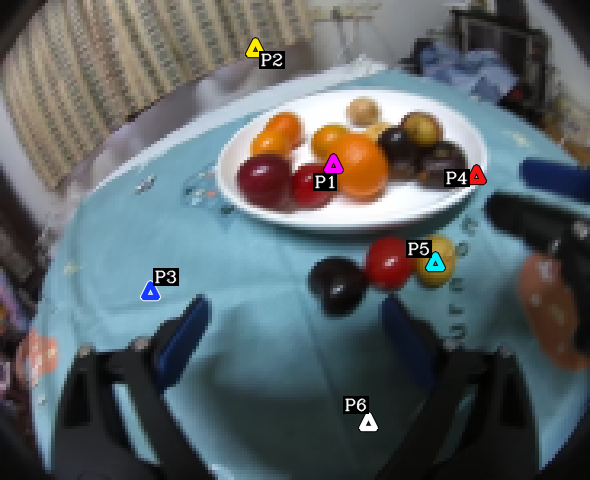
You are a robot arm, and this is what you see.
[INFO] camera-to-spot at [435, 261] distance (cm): 10.3
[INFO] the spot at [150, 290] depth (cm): 16.1
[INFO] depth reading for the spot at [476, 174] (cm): 11.6
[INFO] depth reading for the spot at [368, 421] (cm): 7.4
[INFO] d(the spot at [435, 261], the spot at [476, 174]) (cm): 7.7
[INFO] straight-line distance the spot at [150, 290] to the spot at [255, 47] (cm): 85.8
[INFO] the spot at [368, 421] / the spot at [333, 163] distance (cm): 14.9
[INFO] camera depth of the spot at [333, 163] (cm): 14.1
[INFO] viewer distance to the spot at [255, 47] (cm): 61.0
